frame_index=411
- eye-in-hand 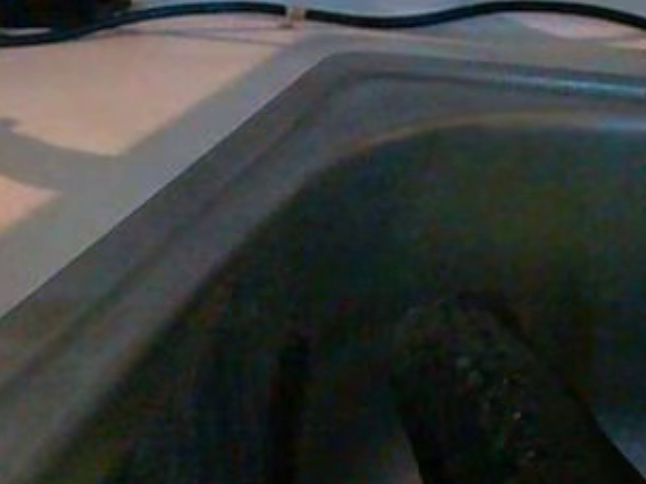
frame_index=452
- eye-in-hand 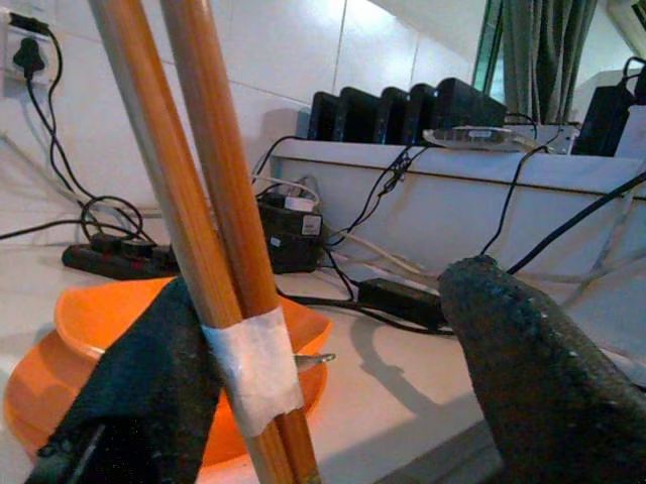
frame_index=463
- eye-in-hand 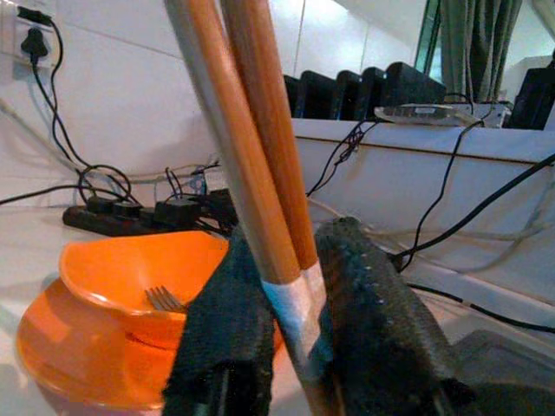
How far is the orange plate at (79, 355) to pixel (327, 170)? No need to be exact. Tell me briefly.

I get 0.49 metres.

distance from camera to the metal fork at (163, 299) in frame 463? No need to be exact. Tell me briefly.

0.34 metres from the camera.

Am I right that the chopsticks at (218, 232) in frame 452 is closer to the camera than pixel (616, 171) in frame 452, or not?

Yep

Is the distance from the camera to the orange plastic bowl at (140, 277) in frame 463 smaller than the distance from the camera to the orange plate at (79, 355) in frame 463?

Nope

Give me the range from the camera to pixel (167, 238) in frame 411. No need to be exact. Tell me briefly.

Looks like 0.24 metres.

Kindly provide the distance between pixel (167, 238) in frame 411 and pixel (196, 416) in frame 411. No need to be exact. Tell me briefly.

The distance is about 0.18 metres.

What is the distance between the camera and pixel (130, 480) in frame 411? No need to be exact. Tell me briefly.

Roughly 0.07 metres from the viewpoint.

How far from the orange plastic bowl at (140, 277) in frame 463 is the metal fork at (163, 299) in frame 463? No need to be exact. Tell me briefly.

The distance is about 0.03 metres.

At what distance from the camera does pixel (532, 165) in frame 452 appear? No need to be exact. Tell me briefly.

0.45 metres or so.

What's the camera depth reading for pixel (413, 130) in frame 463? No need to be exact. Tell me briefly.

Approximately 0.50 metres.

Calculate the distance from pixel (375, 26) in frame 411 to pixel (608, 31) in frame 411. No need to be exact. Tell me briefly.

Approximately 0.11 metres.

